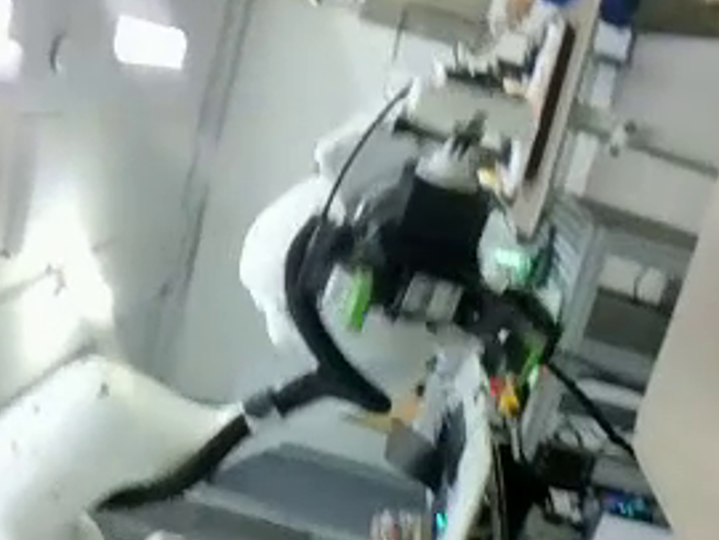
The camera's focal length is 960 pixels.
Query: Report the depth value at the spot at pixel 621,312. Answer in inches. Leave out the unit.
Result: 105.3
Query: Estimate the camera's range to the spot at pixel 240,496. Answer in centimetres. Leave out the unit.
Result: 550.1
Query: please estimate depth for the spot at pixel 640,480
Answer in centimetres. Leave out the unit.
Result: 225.5
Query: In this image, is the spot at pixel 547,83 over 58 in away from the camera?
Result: Yes
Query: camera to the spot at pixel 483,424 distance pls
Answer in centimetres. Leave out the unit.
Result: 248.9
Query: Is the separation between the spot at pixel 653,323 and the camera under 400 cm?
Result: Yes
